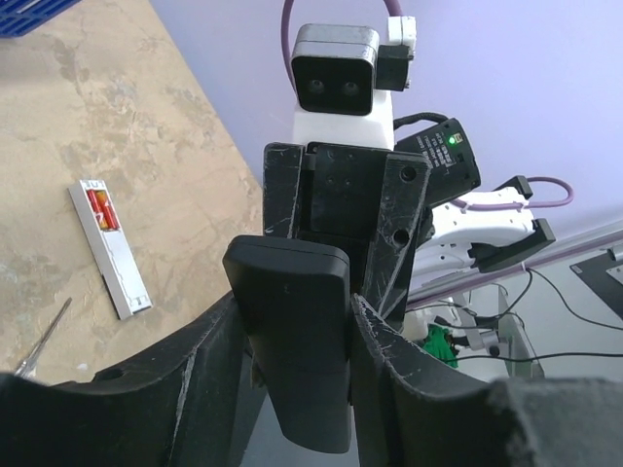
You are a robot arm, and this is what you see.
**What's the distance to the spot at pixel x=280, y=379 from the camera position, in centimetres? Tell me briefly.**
About 15.2 centimetres.

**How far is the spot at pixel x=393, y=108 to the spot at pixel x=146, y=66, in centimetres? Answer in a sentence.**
My estimate is 43.6 centimetres.

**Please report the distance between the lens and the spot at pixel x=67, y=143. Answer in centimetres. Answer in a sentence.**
Its depth is about 41.5 centimetres.

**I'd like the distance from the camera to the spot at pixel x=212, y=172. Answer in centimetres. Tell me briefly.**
Looks like 65.8 centimetres.

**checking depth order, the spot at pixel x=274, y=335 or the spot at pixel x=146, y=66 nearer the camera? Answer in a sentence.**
The spot at pixel x=274, y=335 is nearer the lens.

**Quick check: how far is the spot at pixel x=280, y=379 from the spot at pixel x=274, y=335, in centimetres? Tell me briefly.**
3.0 centimetres or so.

